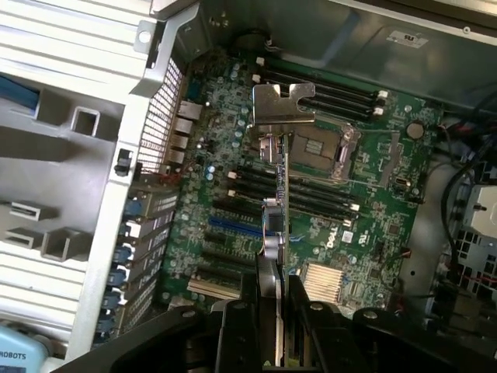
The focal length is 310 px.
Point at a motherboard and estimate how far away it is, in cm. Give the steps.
Position in the image: (359, 162)
Edge pixels: (179, 176), (417, 205)
Span in the image = √((417 − 179)² + (205 − 176)²) = 240 px
Real span ≈ 28.8 cm
Distance = focal length × real span / span in the image = 310 × 28.8 / 240 = 37.2 cm
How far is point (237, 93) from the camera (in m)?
0.364
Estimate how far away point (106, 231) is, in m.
0.219
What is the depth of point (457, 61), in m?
0.263
